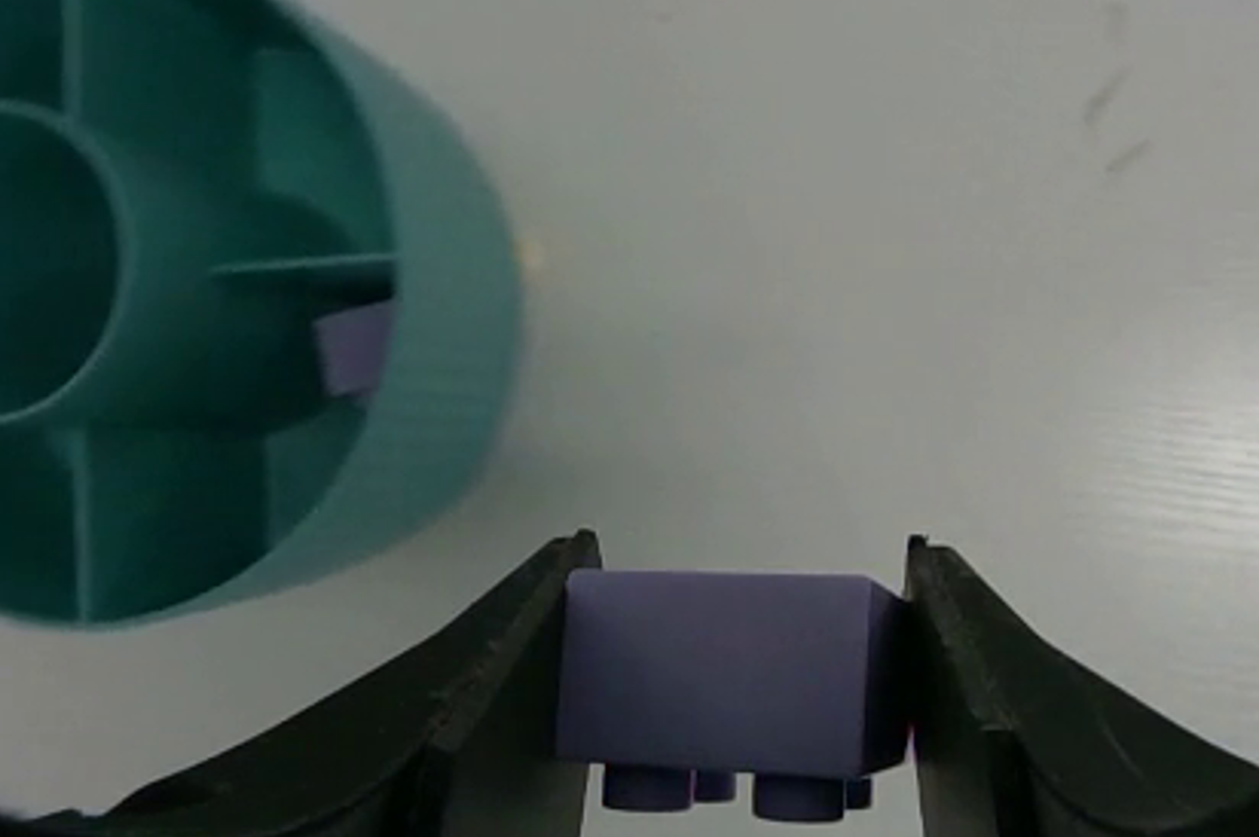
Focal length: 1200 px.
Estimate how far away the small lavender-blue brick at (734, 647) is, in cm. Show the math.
Actual size ≈ 1.8 cm
Edge pixels: (731, 772), (736, 576)
Size in pixels = sqrt((736 - 731)^2 + (772 - 576)^2) = 196 px
Depth = focal length * actual size / size in pixels = 1200 * 1.8 / 196 = 11.0 cm
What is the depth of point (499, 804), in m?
0.090
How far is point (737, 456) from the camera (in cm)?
32.6
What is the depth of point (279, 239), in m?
0.276
